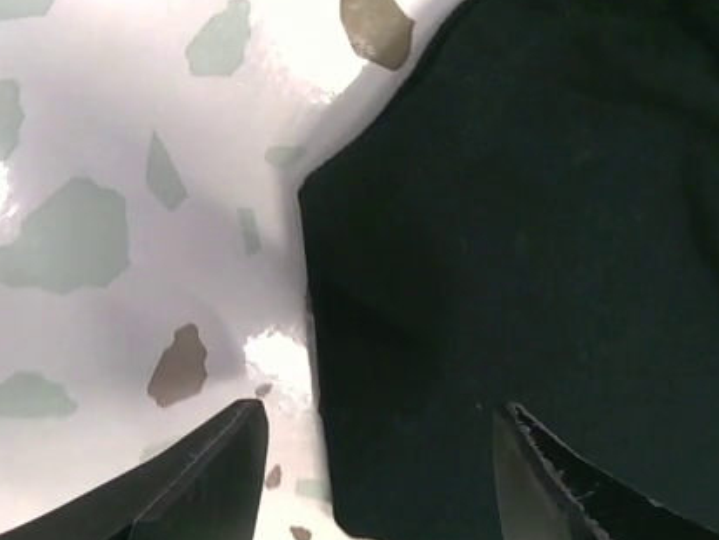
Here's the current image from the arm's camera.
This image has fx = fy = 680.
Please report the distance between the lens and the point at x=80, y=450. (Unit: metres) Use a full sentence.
The depth of the point at x=80, y=450 is 0.156 metres.
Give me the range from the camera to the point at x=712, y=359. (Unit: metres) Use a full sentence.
The depth of the point at x=712, y=359 is 0.206 metres.
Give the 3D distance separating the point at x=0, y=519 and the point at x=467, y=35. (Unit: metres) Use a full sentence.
The direct distance between the point at x=0, y=519 and the point at x=467, y=35 works out to 0.149 metres.
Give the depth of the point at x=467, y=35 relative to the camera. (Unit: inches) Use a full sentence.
Seen from the camera, the point at x=467, y=35 lies at a depth of 5.7 inches.
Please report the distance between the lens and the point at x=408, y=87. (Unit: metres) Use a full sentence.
From the lens, the point at x=408, y=87 is about 0.150 metres away.
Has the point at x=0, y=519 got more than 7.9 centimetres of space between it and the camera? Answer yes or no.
yes
